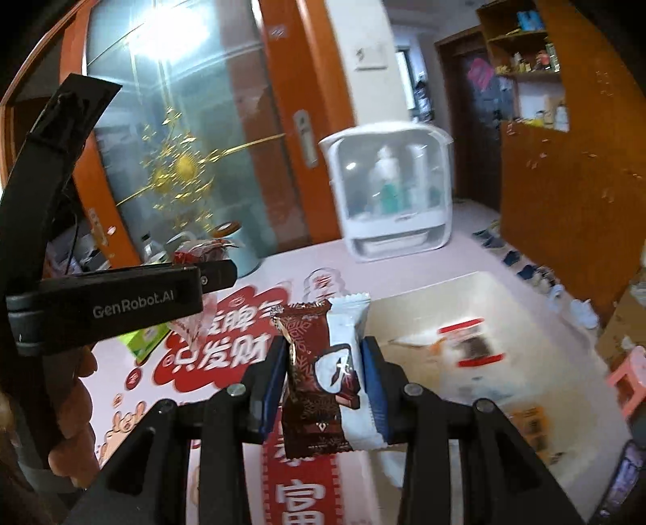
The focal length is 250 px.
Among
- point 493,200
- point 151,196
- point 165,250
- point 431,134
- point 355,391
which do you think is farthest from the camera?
point 493,200

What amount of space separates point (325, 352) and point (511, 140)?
2171 millimetres

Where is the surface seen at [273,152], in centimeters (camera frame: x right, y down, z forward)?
(-13.6, -34.4, 60.6)

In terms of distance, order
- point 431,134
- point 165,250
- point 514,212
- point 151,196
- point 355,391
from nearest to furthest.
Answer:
point 355,391, point 431,134, point 151,196, point 165,250, point 514,212

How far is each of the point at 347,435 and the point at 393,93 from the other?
0.72 meters

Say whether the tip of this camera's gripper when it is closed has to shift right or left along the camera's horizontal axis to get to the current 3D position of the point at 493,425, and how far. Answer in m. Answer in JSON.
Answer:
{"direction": "right", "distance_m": 0.052}

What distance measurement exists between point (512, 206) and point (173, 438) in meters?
2.29

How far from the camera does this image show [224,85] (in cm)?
48.4

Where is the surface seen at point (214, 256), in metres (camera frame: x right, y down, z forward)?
(-0.072, -0.014, 0.153)

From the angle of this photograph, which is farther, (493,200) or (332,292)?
(493,200)

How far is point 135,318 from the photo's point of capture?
0.213 ft

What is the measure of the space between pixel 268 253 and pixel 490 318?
65.6cm

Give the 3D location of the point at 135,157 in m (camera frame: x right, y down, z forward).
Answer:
(-0.587, -0.378, 0.536)

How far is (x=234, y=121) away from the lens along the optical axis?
547mm

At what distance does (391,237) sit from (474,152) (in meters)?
2.88

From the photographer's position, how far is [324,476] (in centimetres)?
22.0

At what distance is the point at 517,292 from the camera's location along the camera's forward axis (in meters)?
0.38

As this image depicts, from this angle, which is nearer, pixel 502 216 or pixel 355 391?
pixel 355 391

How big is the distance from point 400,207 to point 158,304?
0.53 meters

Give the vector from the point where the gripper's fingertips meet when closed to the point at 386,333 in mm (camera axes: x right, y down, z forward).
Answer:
(93, 47, 228)

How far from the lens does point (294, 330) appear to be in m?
0.11

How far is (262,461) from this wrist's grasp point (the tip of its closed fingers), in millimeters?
241

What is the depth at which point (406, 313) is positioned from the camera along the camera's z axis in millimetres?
344

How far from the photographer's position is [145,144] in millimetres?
524

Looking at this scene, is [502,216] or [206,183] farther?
[502,216]

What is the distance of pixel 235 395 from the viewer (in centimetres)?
7.4

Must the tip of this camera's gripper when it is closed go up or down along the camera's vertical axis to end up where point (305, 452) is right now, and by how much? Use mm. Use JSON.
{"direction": "down", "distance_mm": 38}
